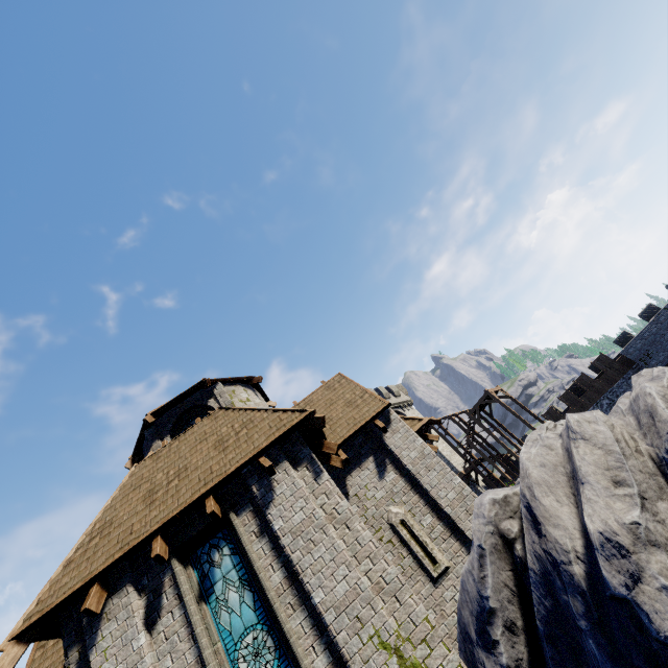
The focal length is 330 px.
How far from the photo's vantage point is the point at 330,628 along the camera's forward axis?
5.91 metres

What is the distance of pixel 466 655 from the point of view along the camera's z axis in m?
5.70

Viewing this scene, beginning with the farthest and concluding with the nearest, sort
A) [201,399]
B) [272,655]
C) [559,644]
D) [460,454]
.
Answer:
1. [460,454]
2. [201,399]
3. [272,655]
4. [559,644]

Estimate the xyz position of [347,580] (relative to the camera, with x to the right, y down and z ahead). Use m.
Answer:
(0.25, 4.65, 6.29)

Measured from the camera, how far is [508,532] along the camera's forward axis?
19.1 ft

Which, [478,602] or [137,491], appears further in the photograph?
[137,491]

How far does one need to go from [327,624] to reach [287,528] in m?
1.73

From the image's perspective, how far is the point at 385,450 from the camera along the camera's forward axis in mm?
10773

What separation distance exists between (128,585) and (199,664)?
2.08m

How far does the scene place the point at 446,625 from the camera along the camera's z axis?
26.5 ft

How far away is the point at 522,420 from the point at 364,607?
29.0m

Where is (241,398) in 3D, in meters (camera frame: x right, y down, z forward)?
(-3.93, 2.73, 14.23)

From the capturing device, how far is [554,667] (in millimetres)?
4812

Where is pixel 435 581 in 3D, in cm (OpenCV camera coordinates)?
(261, 637, 858)

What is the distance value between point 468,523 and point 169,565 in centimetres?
741

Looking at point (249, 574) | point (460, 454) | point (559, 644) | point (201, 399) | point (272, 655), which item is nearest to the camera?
point (559, 644)

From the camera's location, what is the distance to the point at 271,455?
7.94 meters

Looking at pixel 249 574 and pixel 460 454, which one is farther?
pixel 460 454

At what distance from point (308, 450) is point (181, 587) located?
3610mm

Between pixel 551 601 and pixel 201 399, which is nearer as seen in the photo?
pixel 551 601

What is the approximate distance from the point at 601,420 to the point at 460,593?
155 inches

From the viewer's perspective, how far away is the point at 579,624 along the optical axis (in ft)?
14.8

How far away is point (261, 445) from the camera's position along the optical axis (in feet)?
26.1
